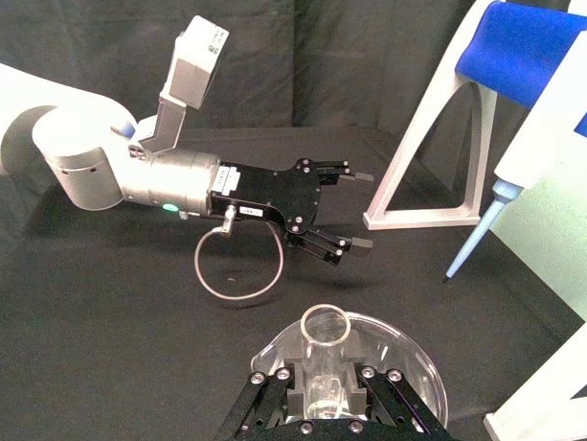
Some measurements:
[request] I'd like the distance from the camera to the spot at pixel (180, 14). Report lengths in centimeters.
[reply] 62.4 centimeters from the camera.
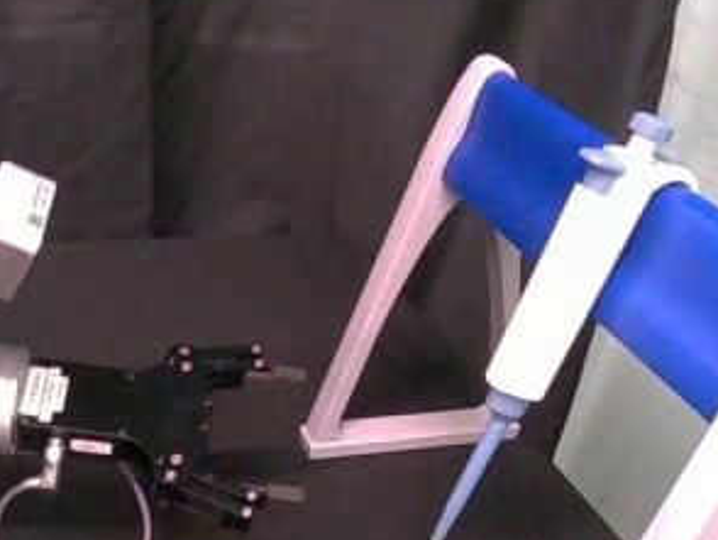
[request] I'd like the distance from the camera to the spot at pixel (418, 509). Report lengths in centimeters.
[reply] 63.0 centimeters from the camera.
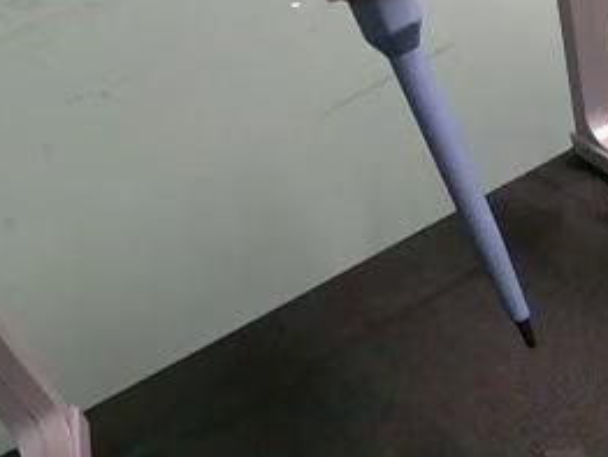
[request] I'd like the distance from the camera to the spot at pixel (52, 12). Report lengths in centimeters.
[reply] 61.5 centimeters from the camera.
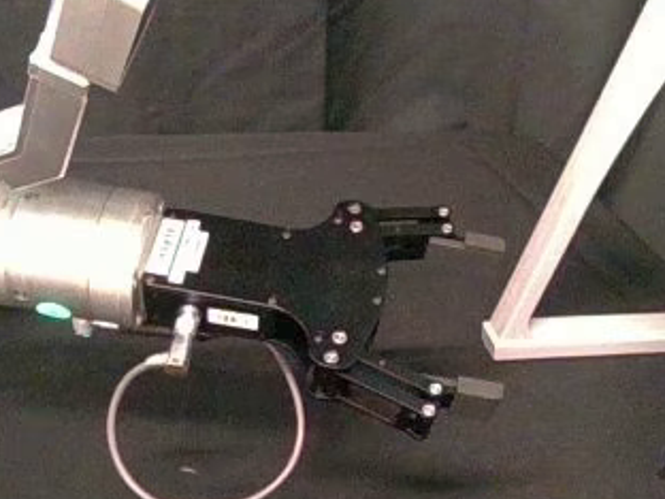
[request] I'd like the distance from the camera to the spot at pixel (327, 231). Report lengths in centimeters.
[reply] 36.3 centimeters from the camera.
